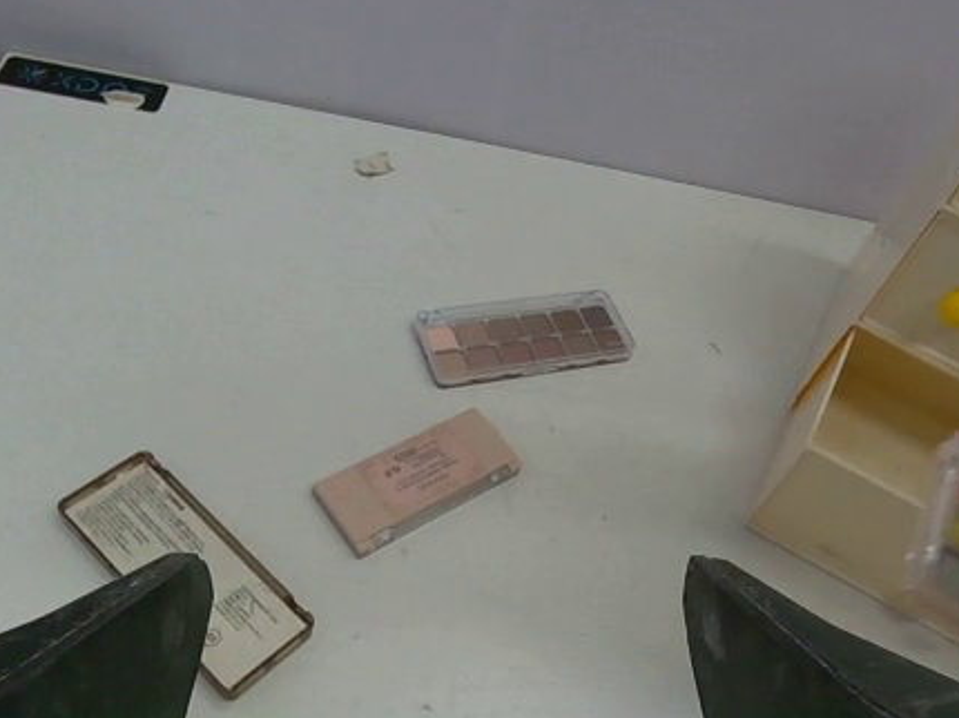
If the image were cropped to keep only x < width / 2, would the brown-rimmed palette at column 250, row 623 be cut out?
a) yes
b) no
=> b
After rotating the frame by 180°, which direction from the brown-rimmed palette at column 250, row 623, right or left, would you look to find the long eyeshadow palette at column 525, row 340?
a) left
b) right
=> a
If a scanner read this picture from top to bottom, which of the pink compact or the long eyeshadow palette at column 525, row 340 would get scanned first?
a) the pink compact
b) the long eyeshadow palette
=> b
